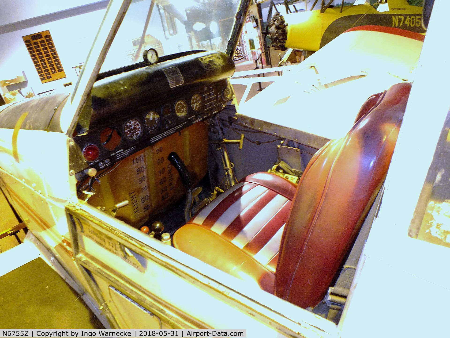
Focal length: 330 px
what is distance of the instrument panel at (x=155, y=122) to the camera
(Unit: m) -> approx. 1.547 m
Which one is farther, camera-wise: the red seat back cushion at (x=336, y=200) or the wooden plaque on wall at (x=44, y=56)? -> the wooden plaque on wall
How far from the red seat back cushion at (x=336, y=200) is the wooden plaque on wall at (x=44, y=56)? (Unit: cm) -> approx. 434.4 cm
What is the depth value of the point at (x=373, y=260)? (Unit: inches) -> approx. 25.7 in
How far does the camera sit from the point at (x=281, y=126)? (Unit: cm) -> approx. 166.2 cm
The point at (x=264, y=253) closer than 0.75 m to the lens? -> nope
